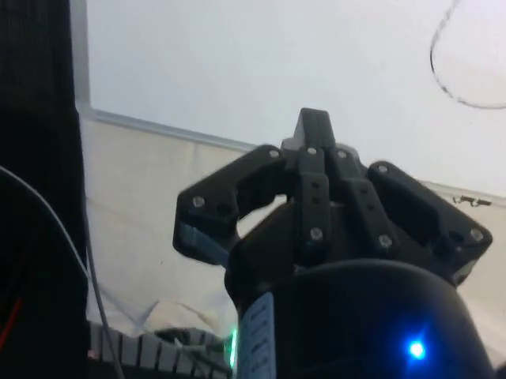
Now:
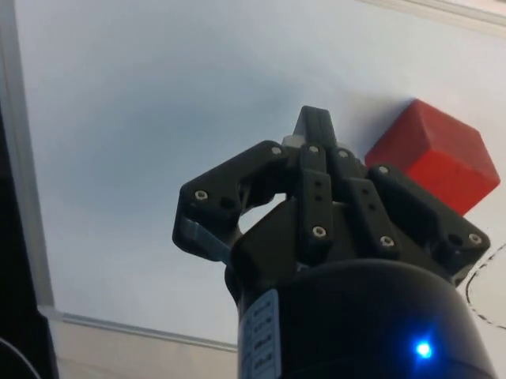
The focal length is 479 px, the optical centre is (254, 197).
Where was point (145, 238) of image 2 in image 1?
[171, 14]
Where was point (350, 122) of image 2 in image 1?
out of view
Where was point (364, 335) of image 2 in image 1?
on the gripper
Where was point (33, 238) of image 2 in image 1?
[78, 19]
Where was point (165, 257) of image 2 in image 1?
[187, 35]
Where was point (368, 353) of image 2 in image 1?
on the gripper
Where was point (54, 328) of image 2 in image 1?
[87, 134]
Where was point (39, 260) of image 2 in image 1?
[81, 45]
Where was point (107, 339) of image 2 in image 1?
[133, 147]
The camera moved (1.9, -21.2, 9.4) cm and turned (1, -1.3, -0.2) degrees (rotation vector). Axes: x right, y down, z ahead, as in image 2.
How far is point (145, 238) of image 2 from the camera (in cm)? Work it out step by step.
In image 1: (171, 14)
Lens distortion: small
With the camera's turn undone = (171, 14) rotated by (-1, 1.3, 0.2) degrees = (183, 24)
Parallax in y = 24 − 238 = -214 px
Pixels from centre = 24 − 197 = -173 px
Depth = (focal length × move down − pixels from centre × move ahead) / parallax = (479 × (-21.2) − (-173) × 9.4) / (-214) = (-10154.8 − (-1626.2)) / (-214) = -8528.6 / (-214) = 39.9 cm
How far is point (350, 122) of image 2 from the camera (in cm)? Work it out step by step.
In image 1: out of view, so can't triangulate
Depth by eye ≈ 29.9 cm
